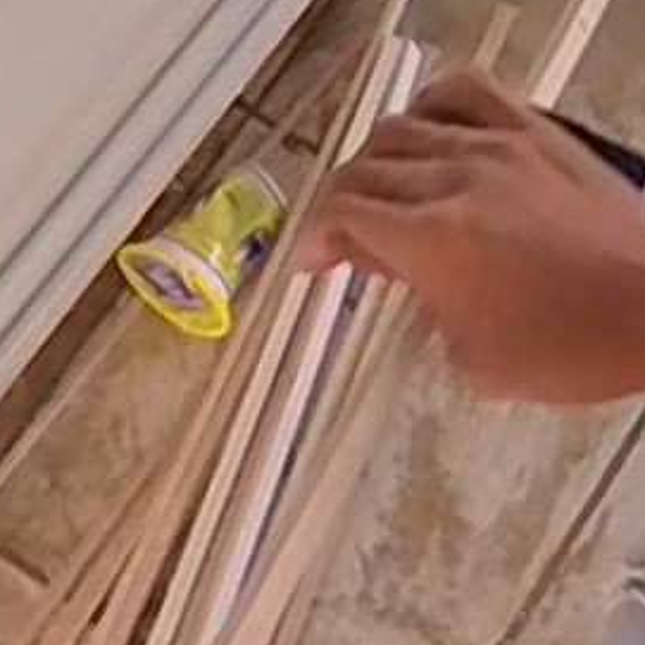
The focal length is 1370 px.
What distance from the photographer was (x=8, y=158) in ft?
2.77

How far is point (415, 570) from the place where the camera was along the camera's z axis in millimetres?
765

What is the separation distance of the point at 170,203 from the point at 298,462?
16.4cm

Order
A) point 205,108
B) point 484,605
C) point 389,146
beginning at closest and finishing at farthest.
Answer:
point 389,146 → point 484,605 → point 205,108

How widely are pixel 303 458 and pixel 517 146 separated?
360mm

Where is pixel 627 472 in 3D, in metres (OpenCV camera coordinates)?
(0.173, 0.085, 0.763)

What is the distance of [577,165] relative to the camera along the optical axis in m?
0.46

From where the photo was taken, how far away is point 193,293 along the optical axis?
0.77 metres

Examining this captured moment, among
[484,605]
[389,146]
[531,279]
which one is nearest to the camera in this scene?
[531,279]

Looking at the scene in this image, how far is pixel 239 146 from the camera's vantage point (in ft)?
2.76

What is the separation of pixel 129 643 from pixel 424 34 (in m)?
0.41

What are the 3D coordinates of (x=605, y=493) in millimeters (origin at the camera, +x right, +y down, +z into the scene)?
(161, 98, 766)

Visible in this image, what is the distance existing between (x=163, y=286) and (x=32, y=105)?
0.536ft

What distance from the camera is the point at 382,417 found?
78.7 cm

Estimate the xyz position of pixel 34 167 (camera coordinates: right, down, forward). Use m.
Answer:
(-0.171, -0.092, 0.842)

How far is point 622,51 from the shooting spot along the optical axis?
2.866 feet

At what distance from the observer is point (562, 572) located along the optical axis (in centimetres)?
76.2

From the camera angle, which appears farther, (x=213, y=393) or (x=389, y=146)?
(x=213, y=393)

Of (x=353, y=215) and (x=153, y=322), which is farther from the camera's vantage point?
(x=153, y=322)

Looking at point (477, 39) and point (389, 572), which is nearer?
point (389, 572)

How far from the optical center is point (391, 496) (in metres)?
0.78

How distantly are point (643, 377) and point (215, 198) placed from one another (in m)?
0.40

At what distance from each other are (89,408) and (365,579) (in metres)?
0.19
